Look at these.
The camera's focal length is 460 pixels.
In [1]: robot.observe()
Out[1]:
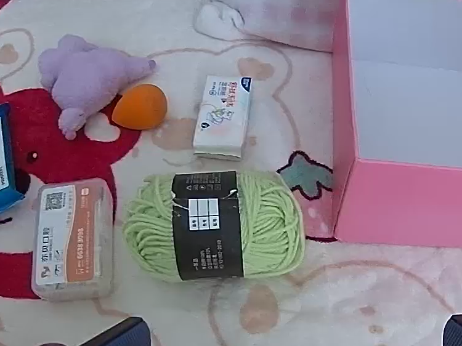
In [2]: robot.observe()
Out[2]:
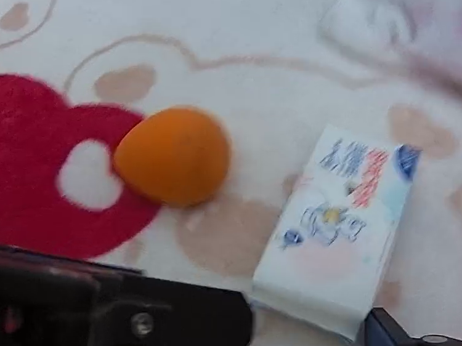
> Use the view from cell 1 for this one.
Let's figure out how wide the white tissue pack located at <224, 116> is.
4.5cm or so.
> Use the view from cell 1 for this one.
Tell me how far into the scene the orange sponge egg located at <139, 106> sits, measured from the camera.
Close to 37.4cm.
